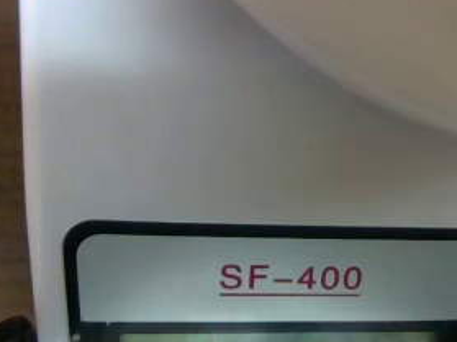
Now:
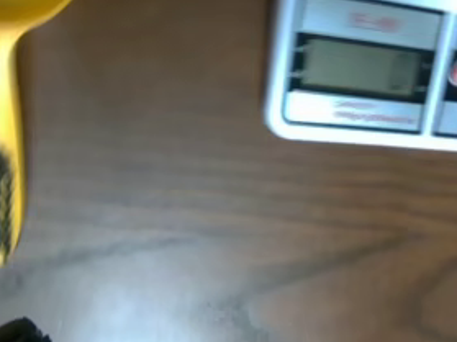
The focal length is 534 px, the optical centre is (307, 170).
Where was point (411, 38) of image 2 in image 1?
[408, 301]
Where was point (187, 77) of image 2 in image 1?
out of view
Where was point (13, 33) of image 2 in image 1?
out of view
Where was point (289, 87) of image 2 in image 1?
out of view
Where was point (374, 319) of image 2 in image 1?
out of view
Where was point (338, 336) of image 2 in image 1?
out of view
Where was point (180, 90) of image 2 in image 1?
out of view
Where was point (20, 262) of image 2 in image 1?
out of view
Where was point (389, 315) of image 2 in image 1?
out of view
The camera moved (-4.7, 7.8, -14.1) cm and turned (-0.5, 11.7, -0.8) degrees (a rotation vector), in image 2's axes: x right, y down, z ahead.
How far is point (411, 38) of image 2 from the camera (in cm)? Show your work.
Match in image 1: (408, 301)
Lens distortion: small
Corrected for the turn = (408, 301) rotated by (0.5, -11.7, 0.8) degrees = (296, 295)
Shift in y = 295 - 38 = 257 px
Pixels from centre = 295 - 170 = 125 px
Depth = (focal length × move down - pixels from centre × move ahead) / shift = (534 × 7.8 - 125 × (-14.1)) / 257 = (4165.2 - (-1762.5)) / 257 = 5927.7 / 257 = 23.1 cm
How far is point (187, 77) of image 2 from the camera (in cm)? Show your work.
Match in image 1: out of view, so can't triangulate
Estimated depth ≈ 22.4 cm
